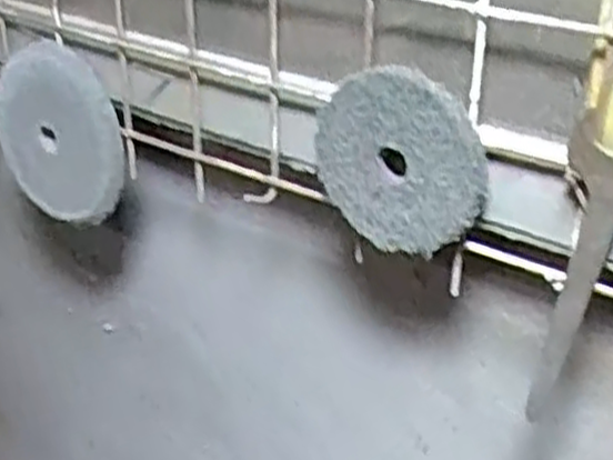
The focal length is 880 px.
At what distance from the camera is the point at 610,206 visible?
0.36m

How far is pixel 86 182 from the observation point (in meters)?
0.56

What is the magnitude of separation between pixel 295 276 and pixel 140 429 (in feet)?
0.88

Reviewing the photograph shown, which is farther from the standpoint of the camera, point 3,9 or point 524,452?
point 3,9

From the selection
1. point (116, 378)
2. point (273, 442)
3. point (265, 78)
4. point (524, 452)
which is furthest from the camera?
point (116, 378)

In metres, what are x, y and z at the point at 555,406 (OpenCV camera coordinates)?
(0.137, 0.097, 0.478)

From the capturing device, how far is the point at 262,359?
643 millimetres

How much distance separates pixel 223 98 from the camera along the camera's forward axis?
0.48 metres

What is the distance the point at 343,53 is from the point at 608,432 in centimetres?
24.8

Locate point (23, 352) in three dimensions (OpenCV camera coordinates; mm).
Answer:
(-263, 114, 823)

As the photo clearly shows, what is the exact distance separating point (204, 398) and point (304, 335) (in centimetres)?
12.7

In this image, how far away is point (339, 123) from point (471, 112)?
0.07m

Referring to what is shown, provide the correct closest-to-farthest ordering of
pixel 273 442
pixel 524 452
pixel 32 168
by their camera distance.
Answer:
pixel 524 452
pixel 32 168
pixel 273 442

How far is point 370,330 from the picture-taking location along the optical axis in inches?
22.26

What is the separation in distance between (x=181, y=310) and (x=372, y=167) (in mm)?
287

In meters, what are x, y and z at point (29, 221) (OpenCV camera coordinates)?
(-0.218, -0.007, 0.697)

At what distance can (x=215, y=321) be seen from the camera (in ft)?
2.13

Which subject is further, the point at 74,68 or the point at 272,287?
the point at 272,287

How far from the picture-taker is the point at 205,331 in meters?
0.66

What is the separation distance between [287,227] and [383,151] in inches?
6.36

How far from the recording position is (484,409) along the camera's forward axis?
0.51 meters

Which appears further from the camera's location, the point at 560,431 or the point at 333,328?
the point at 333,328

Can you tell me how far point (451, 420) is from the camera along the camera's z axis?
54.3 cm
